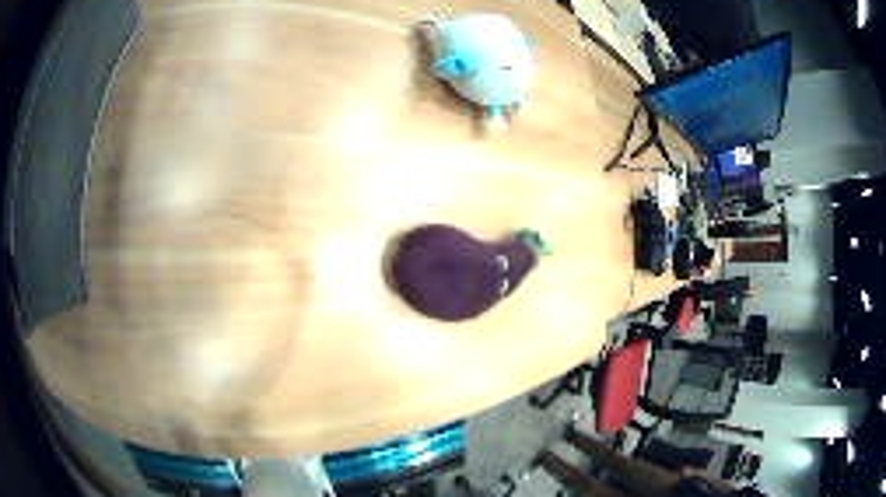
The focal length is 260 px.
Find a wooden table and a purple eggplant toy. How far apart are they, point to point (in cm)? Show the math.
Wooden table: at (246, 187), depth ≈ 18.0 cm
Purple eggplant toy: at (457, 267), depth ≈ 21.2 cm
Difference in the image plane ≈ 19.8 cm
Depth difference = 21.2 − 18.0 = 3.2 cm
Total distance = √(difference in the image plane² + depth difference²) = √(19.8² + 3.2²) = 20.1 cm
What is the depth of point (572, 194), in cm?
41.9
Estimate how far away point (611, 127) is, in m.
0.611
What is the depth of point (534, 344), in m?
0.352
